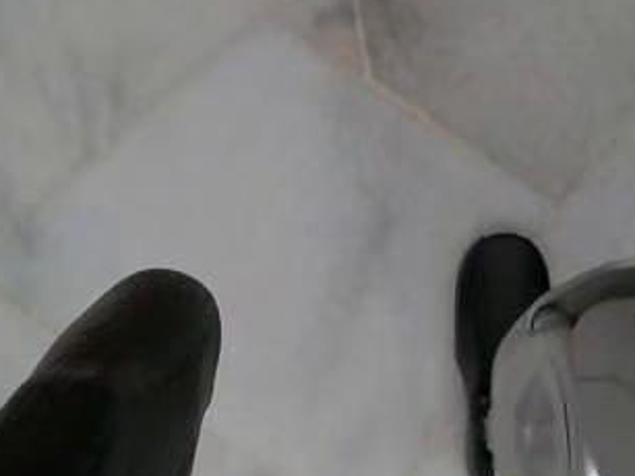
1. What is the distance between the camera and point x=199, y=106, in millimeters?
642 mm.
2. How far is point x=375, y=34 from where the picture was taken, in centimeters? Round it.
62 cm.
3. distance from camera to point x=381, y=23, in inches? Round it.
24 in.
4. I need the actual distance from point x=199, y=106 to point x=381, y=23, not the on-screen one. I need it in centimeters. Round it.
15 cm.
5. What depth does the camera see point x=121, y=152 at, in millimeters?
653 mm.
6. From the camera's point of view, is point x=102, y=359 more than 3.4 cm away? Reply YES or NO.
YES.
